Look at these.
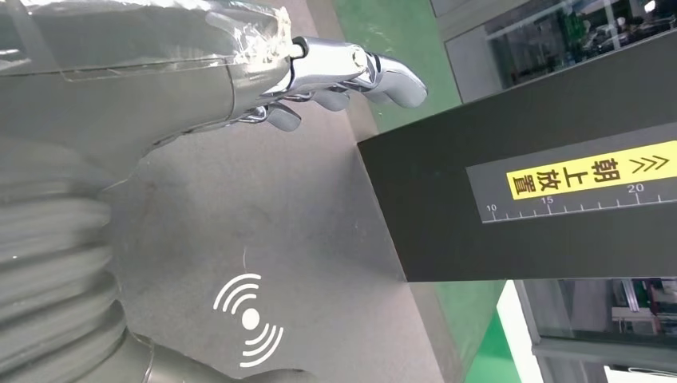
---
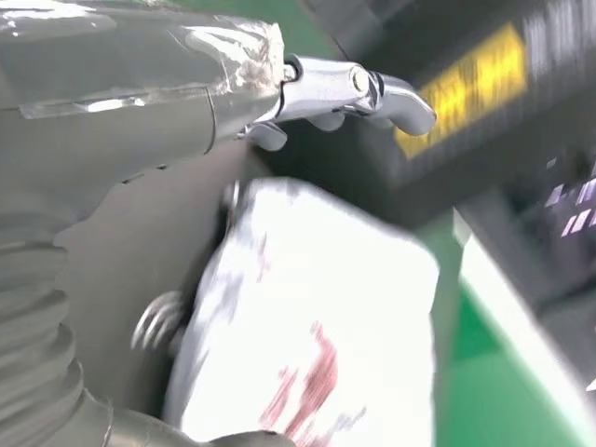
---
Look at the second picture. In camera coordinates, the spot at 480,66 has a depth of 24.7 centimeters.
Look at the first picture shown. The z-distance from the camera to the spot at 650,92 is 19.2 centimeters.
